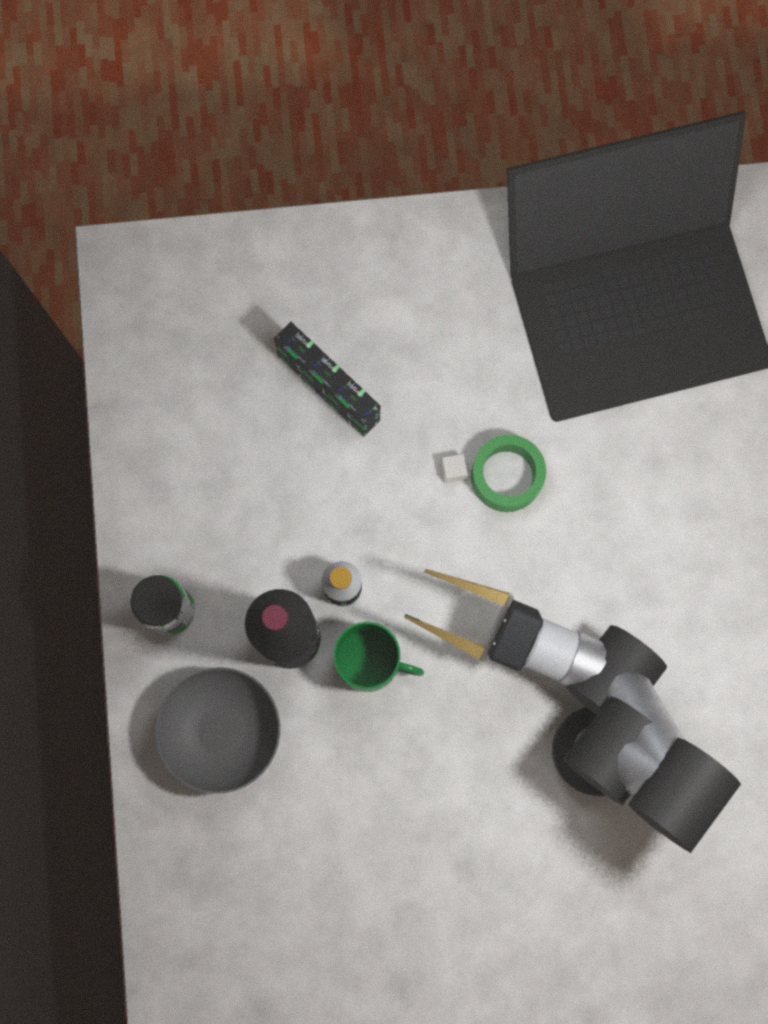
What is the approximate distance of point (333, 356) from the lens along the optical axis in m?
2.026

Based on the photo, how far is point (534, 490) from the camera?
76.54 inches

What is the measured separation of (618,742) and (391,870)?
1.311 feet

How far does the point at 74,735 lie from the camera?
2334 millimetres

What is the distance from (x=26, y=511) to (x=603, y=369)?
0.925 meters

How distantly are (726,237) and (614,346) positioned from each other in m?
0.244

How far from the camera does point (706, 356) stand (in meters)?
2.018

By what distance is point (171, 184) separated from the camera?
2.816 metres

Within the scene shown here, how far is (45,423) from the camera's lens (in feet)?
7.704

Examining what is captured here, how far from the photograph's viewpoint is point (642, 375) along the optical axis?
201.2cm

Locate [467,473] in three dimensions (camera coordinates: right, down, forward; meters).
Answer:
(0.121, -0.056, 1.965)

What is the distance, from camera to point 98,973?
2338 mm

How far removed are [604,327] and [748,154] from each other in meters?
1.034

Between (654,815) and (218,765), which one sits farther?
(218,765)

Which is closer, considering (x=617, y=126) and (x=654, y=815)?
(x=654, y=815)

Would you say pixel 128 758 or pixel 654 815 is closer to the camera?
pixel 654 815

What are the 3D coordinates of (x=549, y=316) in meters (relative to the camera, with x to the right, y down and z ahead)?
(0.247, -0.292, 2.027)

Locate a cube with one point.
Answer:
[454, 468]
